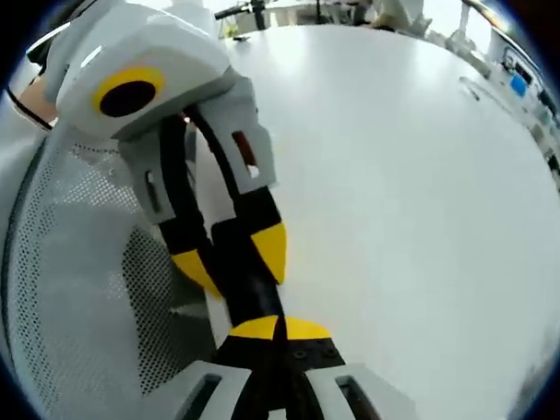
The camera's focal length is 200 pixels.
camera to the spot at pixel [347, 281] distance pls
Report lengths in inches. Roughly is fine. It's roughly 5 in from the lens.
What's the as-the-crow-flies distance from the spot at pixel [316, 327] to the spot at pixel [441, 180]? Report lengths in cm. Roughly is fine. That's roughly 19 cm.
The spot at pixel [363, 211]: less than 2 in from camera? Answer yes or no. no
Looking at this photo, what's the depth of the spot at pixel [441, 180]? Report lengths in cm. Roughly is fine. About 15 cm from the camera.
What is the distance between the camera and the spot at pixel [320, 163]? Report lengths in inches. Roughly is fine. That's 7 in.
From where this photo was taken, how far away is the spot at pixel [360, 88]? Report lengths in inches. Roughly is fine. I'd estimate 9 in.
